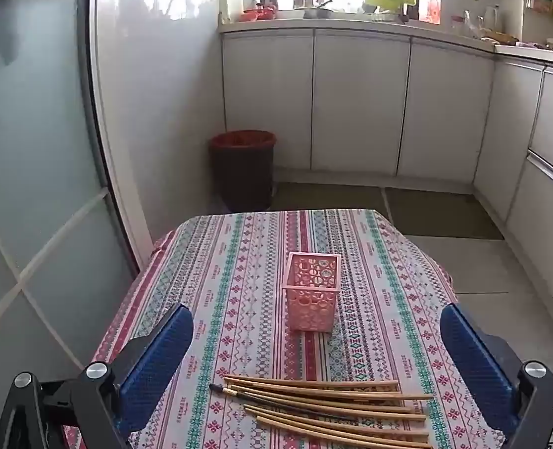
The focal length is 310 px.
The actual distance between the spot at pixel 224,137 and the spot at pixel 395,160 is close to 0.77 m.
Of the two, the spot at pixel 395,160 and the spot at pixel 445,259, the farther is the spot at pixel 395,160.
The spot at pixel 224,137 appears at a camera distance of 1.24 m.
Comparing the spot at pixel 429,152 with the spot at pixel 511,48, the nearer to the camera is the spot at pixel 511,48.
Seen from the camera, the spot at pixel 314,131 lies further off than the spot at pixel 450,433 by about 1.02 m.
Taking depth into account, the spot at pixel 429,152 and the spot at pixel 445,259 are 0.55 m apart.
